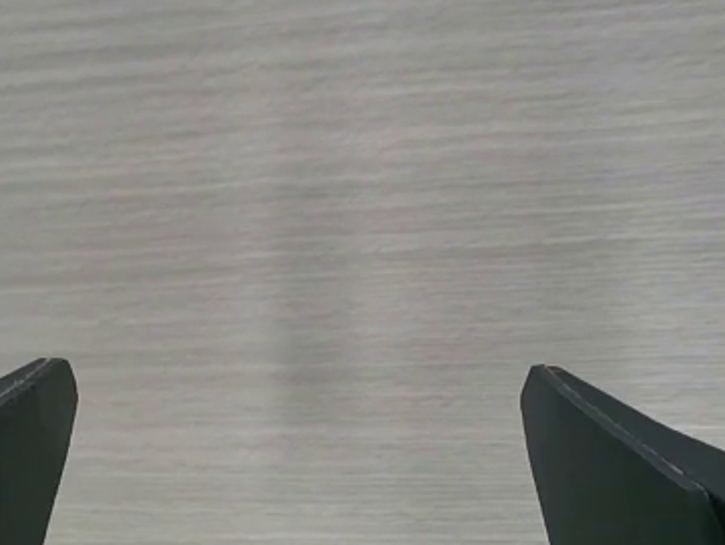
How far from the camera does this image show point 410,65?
38.2 centimetres

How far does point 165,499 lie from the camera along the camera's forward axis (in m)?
0.36

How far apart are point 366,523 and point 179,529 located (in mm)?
88

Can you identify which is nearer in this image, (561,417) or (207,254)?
(561,417)

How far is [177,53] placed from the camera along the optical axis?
0.39 meters

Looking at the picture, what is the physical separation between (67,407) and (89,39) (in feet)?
0.99

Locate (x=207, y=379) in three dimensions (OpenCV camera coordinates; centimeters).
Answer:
(-7.4, 5.1, 36.9)

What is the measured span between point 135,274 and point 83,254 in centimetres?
3.0

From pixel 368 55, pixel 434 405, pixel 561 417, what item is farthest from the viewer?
pixel 368 55

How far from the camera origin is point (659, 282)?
0.36 metres

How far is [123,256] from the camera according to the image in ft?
1.25

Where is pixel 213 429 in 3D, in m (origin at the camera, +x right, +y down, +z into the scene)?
(-0.070, 0.074, 0.366)

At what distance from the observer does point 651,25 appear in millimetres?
374

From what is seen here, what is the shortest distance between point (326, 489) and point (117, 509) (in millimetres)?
101

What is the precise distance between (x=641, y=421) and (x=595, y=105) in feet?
0.92

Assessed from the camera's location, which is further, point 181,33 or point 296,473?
point 181,33

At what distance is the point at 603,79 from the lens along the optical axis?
373 millimetres

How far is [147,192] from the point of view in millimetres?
385

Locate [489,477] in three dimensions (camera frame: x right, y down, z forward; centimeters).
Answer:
(5.6, 9.1, 35.2)

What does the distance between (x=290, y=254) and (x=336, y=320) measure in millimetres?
39

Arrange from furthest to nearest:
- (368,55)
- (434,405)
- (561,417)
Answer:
1. (368,55)
2. (434,405)
3. (561,417)

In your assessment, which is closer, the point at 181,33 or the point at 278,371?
the point at 278,371

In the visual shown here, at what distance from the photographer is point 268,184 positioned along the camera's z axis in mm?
380
